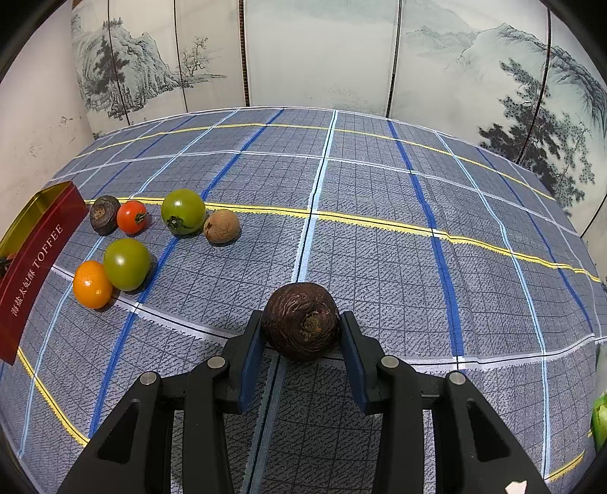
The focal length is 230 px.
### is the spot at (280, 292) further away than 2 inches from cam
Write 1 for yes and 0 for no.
1

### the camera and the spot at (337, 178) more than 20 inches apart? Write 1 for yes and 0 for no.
0

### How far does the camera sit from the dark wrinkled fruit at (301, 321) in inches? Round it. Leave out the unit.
4

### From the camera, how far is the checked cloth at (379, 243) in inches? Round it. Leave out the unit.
7

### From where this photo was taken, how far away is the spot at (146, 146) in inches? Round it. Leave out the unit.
13

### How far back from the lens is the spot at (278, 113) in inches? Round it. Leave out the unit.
15

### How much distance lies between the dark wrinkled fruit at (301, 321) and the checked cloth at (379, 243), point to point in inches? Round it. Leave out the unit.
4

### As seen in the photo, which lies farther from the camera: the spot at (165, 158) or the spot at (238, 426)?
spot at (165, 158)

